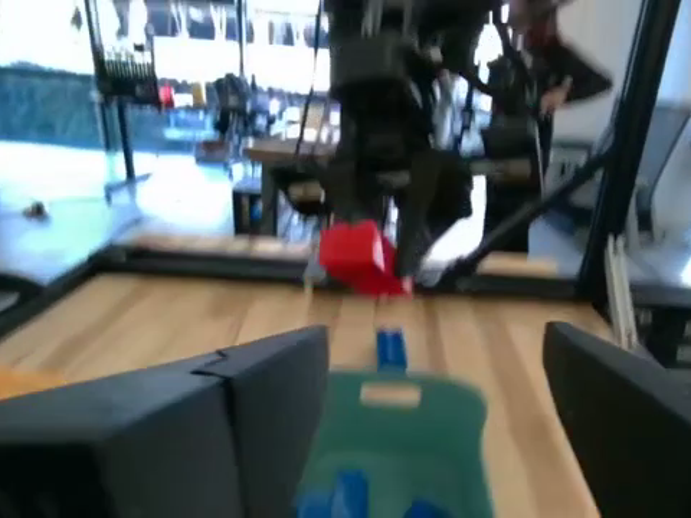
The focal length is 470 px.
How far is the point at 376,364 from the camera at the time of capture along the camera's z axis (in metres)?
0.514

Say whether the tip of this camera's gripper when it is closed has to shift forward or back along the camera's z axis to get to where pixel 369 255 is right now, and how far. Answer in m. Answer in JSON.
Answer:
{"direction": "forward", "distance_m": 0.141}

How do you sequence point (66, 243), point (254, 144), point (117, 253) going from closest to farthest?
point (117, 253), point (254, 144), point (66, 243)

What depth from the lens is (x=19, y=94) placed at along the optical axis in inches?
168.05

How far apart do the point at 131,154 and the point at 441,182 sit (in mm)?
4429

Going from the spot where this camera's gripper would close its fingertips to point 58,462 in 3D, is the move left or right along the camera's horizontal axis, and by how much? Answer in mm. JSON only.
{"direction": "left", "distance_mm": 43}

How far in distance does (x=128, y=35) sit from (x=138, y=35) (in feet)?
0.242

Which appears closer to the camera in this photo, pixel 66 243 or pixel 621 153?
pixel 621 153

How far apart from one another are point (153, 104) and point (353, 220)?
13.381 ft

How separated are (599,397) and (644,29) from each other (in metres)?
0.631

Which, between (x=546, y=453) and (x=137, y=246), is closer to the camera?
(x=546, y=453)

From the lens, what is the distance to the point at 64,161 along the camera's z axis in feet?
14.426

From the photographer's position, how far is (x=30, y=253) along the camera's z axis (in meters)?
2.838

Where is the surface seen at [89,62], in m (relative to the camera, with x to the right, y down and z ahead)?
(-2.122, -1.643, 4.123)

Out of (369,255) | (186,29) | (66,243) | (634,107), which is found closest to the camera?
(369,255)

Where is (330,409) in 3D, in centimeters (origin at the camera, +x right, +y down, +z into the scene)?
(-1.1, 11.8, 36.9)

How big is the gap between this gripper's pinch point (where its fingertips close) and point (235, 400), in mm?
55

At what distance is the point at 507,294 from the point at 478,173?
0.432 meters

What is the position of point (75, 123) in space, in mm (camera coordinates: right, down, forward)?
(-2328, -1180, 4291)

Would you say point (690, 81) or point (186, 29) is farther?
point (186, 29)

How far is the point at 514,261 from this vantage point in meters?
0.782

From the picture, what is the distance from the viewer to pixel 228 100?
387.4cm

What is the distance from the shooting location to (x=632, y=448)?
6.9 cm

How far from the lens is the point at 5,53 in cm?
416.3

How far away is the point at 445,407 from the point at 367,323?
0.250m

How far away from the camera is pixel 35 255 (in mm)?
2819

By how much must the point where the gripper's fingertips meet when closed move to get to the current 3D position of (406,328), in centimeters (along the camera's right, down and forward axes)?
(5.7, 6.9, 48.3)
